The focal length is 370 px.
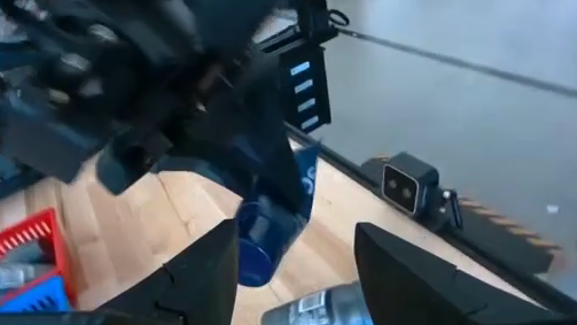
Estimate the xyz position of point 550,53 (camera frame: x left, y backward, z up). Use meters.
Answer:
(-1.527, -2.279, 0.637)

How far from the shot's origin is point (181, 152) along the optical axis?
19.8 centimetres

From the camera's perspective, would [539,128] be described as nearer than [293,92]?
No

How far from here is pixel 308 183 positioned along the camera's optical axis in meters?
0.21

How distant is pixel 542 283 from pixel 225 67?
297 millimetres

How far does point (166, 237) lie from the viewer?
1.371 ft

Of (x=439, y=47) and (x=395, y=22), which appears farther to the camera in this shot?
(x=395, y=22)

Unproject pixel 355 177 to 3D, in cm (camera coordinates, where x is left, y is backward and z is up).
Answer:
(-7.7, -44.0, -1.8)

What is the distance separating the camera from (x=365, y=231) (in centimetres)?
9.9

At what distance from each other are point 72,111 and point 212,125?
0.06m

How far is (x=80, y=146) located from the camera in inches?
5.45

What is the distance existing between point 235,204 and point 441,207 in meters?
0.22

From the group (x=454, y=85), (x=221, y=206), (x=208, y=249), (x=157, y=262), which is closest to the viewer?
(x=208, y=249)

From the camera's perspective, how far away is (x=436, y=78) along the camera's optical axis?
2336 millimetres

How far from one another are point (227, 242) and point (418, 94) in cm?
232.1

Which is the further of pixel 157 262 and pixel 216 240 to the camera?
pixel 157 262

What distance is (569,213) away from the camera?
1428 millimetres

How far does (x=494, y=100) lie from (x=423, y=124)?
414 millimetres

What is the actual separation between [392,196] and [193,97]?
0.850ft

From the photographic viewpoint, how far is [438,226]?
36.0cm

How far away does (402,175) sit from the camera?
0.36m

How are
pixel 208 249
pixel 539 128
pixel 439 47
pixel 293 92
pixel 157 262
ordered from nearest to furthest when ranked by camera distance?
1. pixel 208 249
2. pixel 157 262
3. pixel 293 92
4. pixel 539 128
5. pixel 439 47

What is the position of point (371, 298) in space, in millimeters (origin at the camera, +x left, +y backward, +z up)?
(-21, -95, -34)
